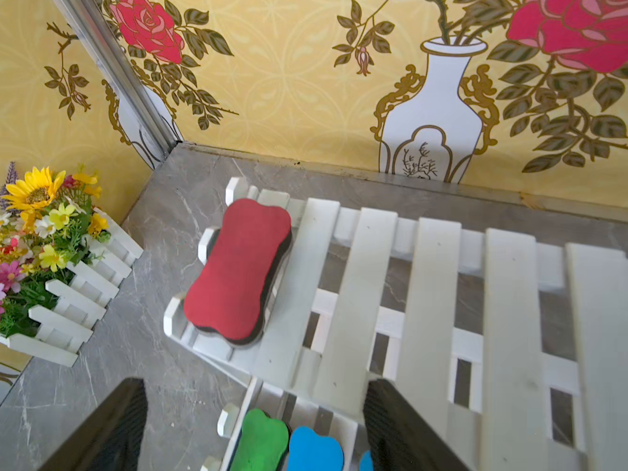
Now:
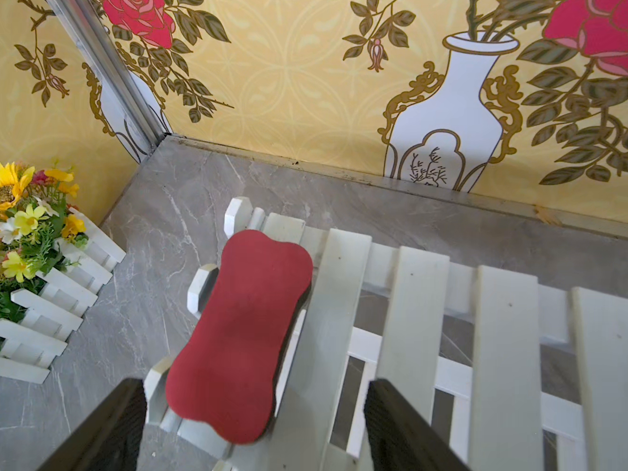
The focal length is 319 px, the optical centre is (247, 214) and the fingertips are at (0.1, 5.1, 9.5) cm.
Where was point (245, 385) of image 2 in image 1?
[240, 303]
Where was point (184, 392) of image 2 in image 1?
[197, 308]
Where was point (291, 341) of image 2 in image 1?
[277, 275]
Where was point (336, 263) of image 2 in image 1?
[312, 222]
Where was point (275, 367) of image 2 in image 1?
[262, 289]
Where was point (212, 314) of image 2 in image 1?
[216, 258]
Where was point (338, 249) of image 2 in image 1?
[312, 212]
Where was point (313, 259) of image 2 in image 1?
[293, 219]
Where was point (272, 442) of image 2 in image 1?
[261, 345]
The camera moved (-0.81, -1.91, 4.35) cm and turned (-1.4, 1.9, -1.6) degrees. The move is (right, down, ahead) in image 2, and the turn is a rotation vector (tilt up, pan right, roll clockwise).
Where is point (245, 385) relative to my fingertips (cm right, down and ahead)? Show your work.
In image 1: (240, 303)
Lens distortion: small
With the camera's turn undone = (240, 303) rotated by (1.4, -1.9, 1.6) degrees = (227, 294)
Shift in y = 294 - 385 = -91 px
Pixels from centre = 294 - 214 = 80 px
Depth = (focal length * move down - pixels from centre * move ahead) / shift = (319 * (-1.91) - 80 * 4.35) / (-91) = (-609.29 - 348) / (-91) = -957.29 / (-91) = 10.5 cm
Right of the camera ~ -0.1 cm
Down from the camera ~ 5.3 cm
From the fingertips = (right, down, depth) - fingertips = (-0.1, 5.3, 10.5) - (0.1, 5.1, 9.5) = (-0.2, 0.2, 1.0) cm
If I closed now, would that point be between the fingertips? maybe
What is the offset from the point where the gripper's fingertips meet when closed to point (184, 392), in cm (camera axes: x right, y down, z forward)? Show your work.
In image 1: (197, 308)
Lens distortion: small
With the camera's turn undone = (197, 308) rotated by (1.4, -1.9, 1.6) degrees = (184, 299)
Shift in y = 299 - 392 = -93 px
Pixels from centre = 299 - 214 = 85 px
Depth = (focal length * move down - pixels from centre * move ahead) / shift = (319 * (-1.91) - 85 * 4.35) / (-93) = (-609.29 - 369.75) / (-93) = -979.04 / (-93) = 10.5 cm
Right of the camera ~ -2.1 cm
Down from the camera ~ 5.5 cm
From the fingertips = (right, down, depth) - fingertips = (-2.1, 5.5, 10.5) - (0.1, 5.1, 9.5) = (-2.2, 0.4, 1.0) cm
If I closed now, would that point be between the fingertips? maybe
